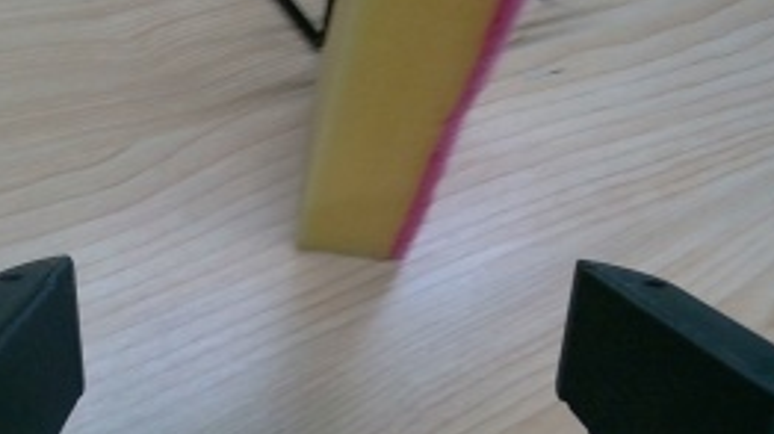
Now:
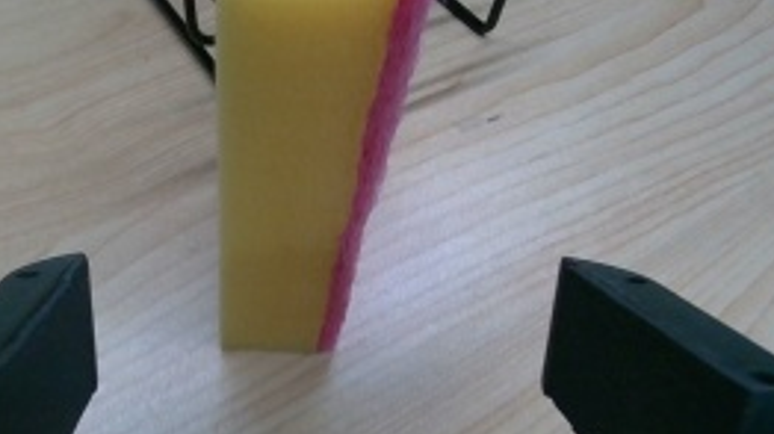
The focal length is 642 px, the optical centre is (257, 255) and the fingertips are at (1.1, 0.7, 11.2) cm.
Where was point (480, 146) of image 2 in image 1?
[543, 94]
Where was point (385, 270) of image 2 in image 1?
[452, 194]
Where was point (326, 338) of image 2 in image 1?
[402, 242]
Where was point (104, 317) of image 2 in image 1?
[182, 211]
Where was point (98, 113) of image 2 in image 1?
[175, 31]
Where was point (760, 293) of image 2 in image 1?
out of view
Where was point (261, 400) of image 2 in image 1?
[333, 297]
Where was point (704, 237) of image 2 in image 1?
[757, 193]
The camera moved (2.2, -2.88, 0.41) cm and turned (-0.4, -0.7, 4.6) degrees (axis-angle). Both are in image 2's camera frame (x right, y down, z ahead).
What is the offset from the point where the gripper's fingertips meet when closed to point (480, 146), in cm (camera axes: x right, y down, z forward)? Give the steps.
Match in image 1: (543, 94)
Lens distortion: small
With the camera's turn undone = (543, 94) rotated by (0.4, 0.7, -4.6) degrees = (539, 65)
Parallax in y = 65 − 146 = -81 px
Pixels from centre = 65 − 255 = -190 px
Depth = (focal length × move down − pixels from centre × move ahead) / parallax = (642 × (-2.88) − (-190) × 0.41) / (-81) = (-1848.96 − (-77.9)) / (-81) = -1771.06 / (-81) = 21.9 cm
Right of the camera = (x − centre x) × depth / focal length = (480 − 257) × 21.9 / 642 = 7.6 cm
Down from the camera = (y − centre y) × depth / focal length = (146 − 255) × 21.9 / 642 = -3.7 cm
Offset = (right, down, depth) − fingertips = (7.6, -3.7, 21.9) − (1.1, 0.7, 11.2) = (6.5, -4.4, 10.7) cm
Would closing now pinch that exact spot? no
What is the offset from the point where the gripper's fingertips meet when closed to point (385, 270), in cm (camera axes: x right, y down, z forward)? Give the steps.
Match in image 1: (452, 194)
Lens distortion: small
With the camera's turn undone = (452, 194) rotated by (0.4, 0.7, -4.6) degrees = (455, 173)
Parallax in y = 173 − 270 = -97 px
Pixels from centre = 173 − 255 = -82 px
Depth = (focal length × move down − pixels from centre × move ahead) / parallax = (642 × (-2.88) − (-82) × 0.41) / (-97) = (-1848.96 − (-33.62)) / (-97) = -1815.34 / (-97) = 18.7 cm
Right of the camera = (x − centre x) × depth / focal length = (385 − 257) × 18.7 / 642 = 3.7 cm
Down from the camera = (y − centre y) × depth / focal length = (270 − 255) × 18.7 / 642 = 0.4 cm
Offset = (right, down, depth) − fingertips = (3.7, 0.4, 18.7) − (1.1, 0.7, 11.2) = (2.6, -0.3, 7.5) cm
Would closing now pinch that exact spot? no
